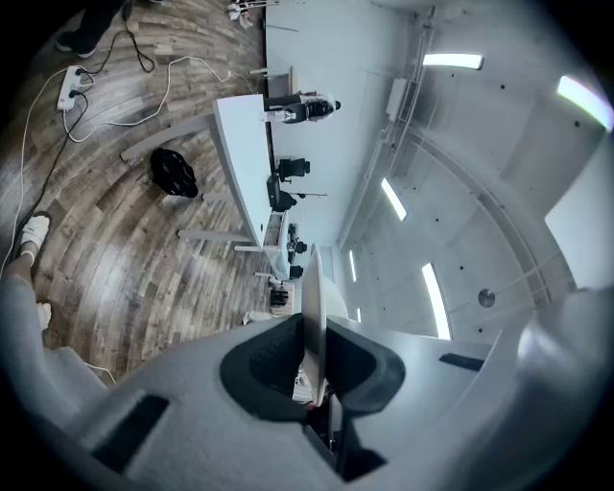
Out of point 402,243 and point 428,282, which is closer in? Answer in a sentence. Pretty sure it's point 428,282.
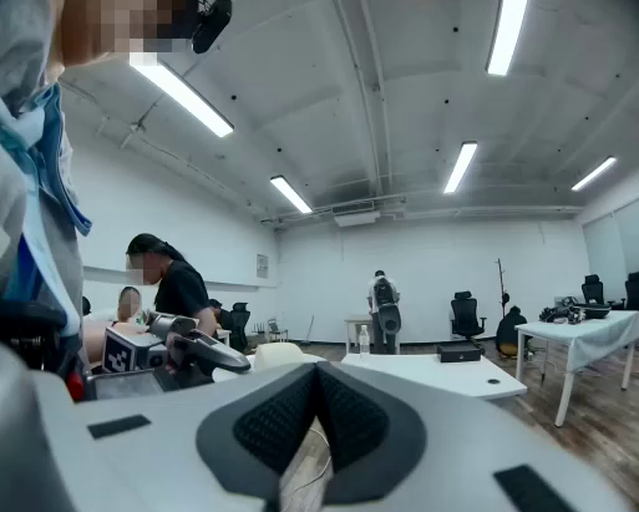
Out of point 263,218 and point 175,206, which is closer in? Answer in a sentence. Pretty sure it's point 175,206.
